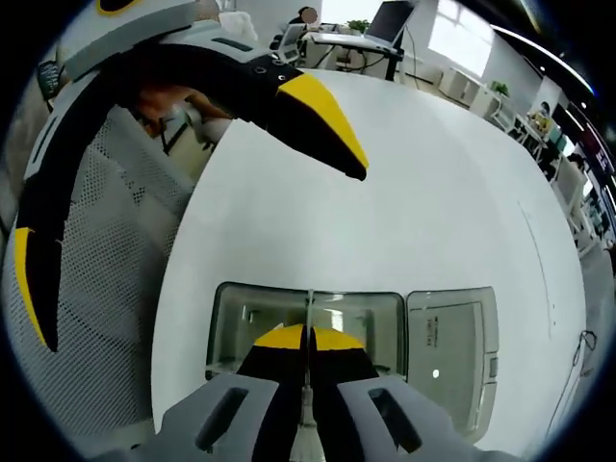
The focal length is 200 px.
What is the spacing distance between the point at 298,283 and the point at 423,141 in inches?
12.31

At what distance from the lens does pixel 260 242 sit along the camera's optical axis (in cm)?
17.9

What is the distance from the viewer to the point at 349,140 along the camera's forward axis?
0.070 m

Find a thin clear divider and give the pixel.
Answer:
[309, 306]

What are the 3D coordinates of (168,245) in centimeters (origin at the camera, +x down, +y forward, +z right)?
(1.1, 18.8, -15.5)

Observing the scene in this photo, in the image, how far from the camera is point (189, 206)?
0.196 metres

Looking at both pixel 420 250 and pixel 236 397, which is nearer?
pixel 236 397

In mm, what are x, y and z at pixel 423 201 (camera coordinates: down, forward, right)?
(-41, 213, 136)

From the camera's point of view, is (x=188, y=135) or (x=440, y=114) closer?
(x=440, y=114)

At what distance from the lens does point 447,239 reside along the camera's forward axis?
0.190m

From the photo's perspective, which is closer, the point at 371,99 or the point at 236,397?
the point at 236,397

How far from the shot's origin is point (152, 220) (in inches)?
6.66

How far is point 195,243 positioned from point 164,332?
0.298 feet

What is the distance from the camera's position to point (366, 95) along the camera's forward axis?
36.1cm

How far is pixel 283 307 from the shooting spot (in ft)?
0.492

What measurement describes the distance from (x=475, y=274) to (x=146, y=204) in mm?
364

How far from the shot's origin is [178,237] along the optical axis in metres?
0.177

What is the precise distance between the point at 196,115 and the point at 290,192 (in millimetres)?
819
